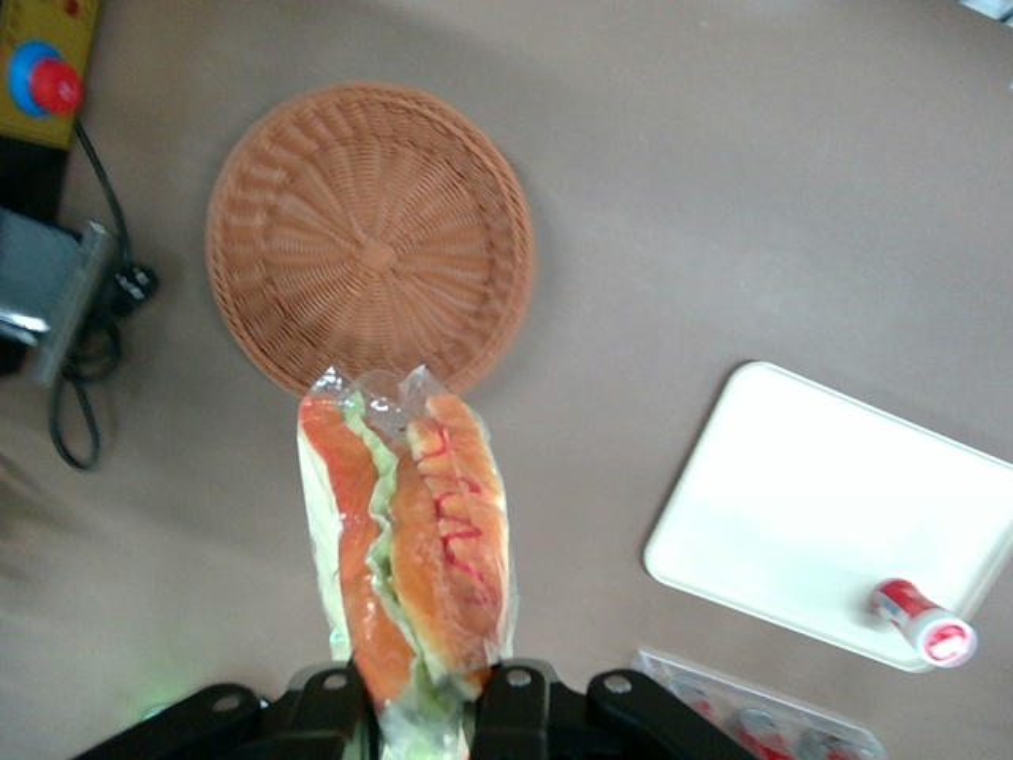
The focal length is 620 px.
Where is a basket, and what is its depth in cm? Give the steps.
Position in the image: (371, 246)
Edge pixels: (206, 240), (530, 237)
Size in the image = √((530 − 206)² + (240 − 237)²) = 324 px
Real size ≈ 29.0 cm
Depth = focal length × real size / size in the image = 620 × 29.0 / 324 = 55.5 cm
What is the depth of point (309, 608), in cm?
68.1
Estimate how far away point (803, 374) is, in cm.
63.5
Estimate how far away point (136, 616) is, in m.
0.680
